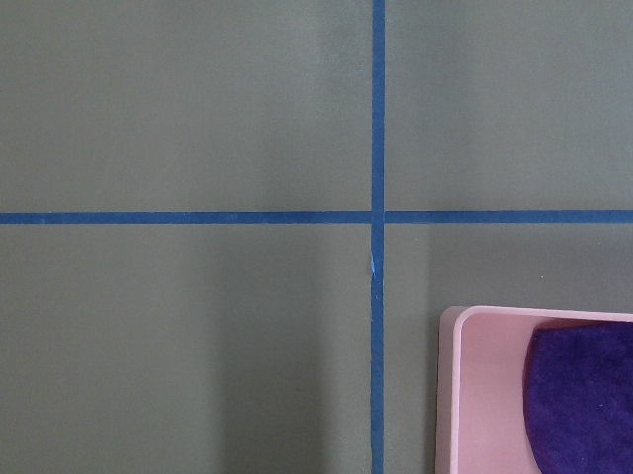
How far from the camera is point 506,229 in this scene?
0.36 m

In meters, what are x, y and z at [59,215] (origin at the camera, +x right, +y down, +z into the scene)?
(-0.225, -0.017, 0.399)

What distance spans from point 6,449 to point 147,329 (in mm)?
165

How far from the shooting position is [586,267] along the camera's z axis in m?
0.35

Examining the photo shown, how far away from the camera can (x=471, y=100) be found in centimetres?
36.9

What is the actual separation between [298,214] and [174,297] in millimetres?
125

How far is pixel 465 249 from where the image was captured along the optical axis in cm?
36.3

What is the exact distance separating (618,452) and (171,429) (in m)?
0.33

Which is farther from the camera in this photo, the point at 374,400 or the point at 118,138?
the point at 118,138

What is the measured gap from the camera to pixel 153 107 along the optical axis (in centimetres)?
39.6

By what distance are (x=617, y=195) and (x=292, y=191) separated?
25.5cm

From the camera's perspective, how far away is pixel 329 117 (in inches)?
14.96

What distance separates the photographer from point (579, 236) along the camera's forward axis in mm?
356

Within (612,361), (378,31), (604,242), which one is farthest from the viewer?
(378,31)

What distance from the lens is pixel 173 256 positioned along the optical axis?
0.39m

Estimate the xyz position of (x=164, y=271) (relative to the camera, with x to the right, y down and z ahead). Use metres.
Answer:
(-0.129, 0.030, 0.387)

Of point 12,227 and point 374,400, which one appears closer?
point 374,400

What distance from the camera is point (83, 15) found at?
1.336ft

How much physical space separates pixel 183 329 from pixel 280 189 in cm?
14.3

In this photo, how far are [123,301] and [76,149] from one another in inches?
5.52

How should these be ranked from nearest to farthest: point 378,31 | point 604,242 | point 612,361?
point 612,361 → point 604,242 → point 378,31

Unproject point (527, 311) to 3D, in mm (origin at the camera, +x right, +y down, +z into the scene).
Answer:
(117, 42, 255)

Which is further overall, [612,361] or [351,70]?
[351,70]
